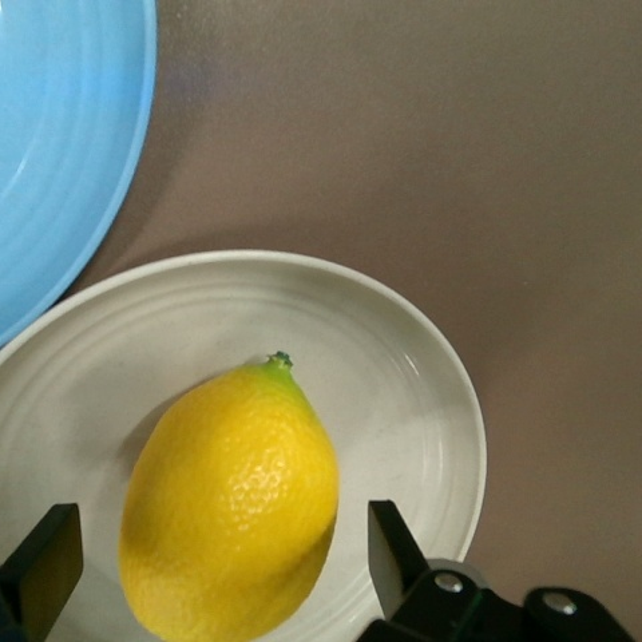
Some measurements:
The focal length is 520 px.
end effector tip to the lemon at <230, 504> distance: 3.5 centimeters.
